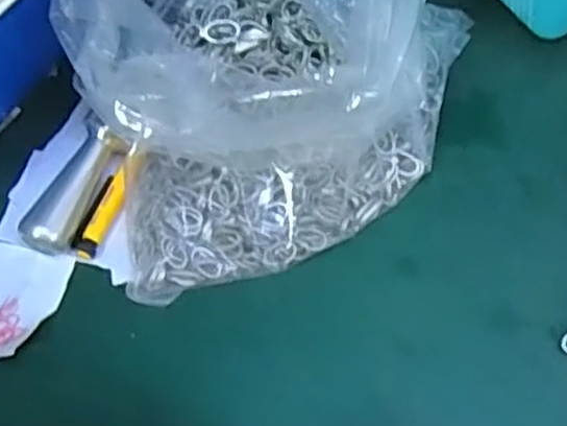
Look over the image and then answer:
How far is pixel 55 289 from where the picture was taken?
1.039ft

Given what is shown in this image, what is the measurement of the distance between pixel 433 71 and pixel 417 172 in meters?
0.053

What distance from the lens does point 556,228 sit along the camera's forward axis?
31.2 centimetres

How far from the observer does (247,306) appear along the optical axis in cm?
30.8

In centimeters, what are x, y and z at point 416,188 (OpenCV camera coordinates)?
(6.0, -1.0, 32.0)

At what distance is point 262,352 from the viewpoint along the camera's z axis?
11.74 inches

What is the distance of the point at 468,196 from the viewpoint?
0.318 m

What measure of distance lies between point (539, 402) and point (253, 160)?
154 mm

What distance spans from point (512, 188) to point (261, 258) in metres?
0.118

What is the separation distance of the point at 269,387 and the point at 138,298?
0.227 ft

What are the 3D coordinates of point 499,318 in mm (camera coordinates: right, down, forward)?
(91, 45, 292)

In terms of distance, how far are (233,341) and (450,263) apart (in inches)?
3.92

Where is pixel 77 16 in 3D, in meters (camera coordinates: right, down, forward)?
(-0.081, -0.077, 0.298)

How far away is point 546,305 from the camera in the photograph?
0.295 metres

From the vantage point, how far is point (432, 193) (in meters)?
0.319

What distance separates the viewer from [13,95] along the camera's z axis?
35.5 centimetres

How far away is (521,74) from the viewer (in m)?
0.353
